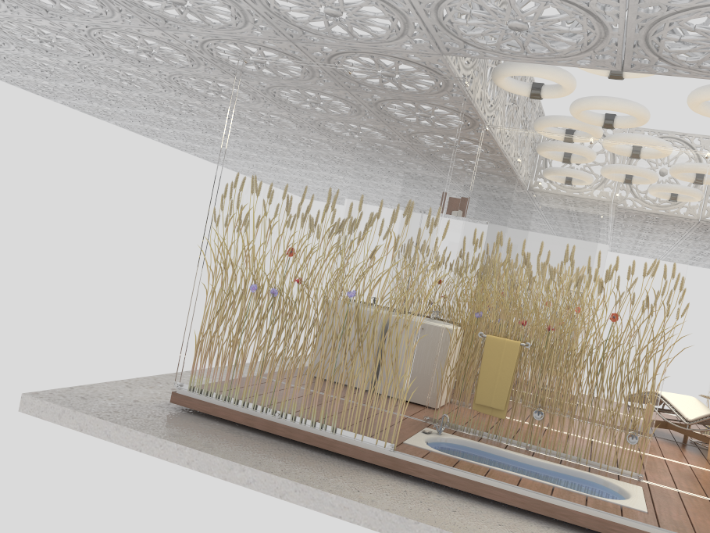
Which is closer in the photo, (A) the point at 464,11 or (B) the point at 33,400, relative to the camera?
(A) the point at 464,11

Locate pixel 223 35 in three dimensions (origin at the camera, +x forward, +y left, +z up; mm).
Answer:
(5570, 1044, 1837)

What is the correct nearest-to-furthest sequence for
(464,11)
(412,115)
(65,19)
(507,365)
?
(464,11), (412,115), (507,365), (65,19)

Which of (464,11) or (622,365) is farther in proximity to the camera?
(622,365)

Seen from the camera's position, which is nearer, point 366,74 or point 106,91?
point 366,74

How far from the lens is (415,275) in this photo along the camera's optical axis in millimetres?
4759

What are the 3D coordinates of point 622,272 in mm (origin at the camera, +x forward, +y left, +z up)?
(5471, -2130, -47)

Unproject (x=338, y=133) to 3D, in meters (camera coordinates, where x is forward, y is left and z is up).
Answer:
(5.02, 0.12, 0.96)

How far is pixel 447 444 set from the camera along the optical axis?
548cm

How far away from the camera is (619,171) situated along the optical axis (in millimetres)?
5531

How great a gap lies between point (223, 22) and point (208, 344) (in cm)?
242

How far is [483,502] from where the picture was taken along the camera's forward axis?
4.57 m

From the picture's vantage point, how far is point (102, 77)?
8324 millimetres

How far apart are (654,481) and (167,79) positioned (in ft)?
20.4

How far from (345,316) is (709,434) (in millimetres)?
5995

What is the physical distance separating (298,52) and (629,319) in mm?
3392

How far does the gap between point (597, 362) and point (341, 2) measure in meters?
3.34

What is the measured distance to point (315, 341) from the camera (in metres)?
4.98

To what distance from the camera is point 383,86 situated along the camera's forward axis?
4.93 m

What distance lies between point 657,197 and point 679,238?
365 millimetres

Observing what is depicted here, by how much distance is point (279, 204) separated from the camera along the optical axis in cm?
515

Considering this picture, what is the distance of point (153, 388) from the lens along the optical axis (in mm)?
5948

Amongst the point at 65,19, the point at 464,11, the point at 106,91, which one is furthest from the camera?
the point at 106,91
